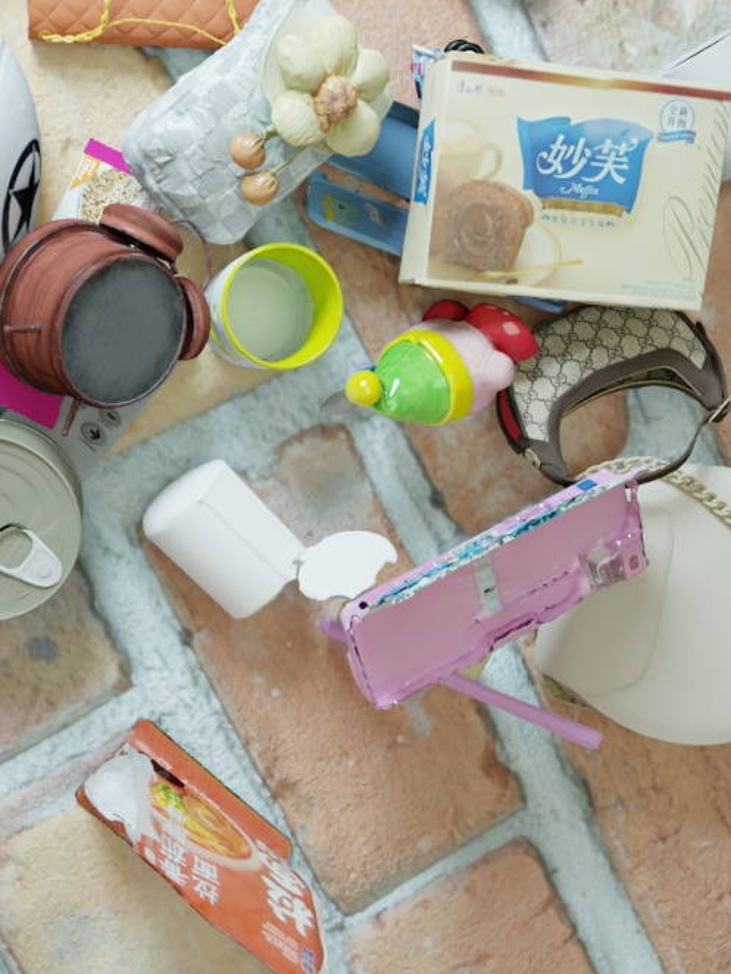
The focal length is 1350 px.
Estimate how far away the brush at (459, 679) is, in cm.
100.0
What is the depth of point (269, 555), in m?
0.90
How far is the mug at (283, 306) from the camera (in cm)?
93.2
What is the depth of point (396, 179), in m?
0.96
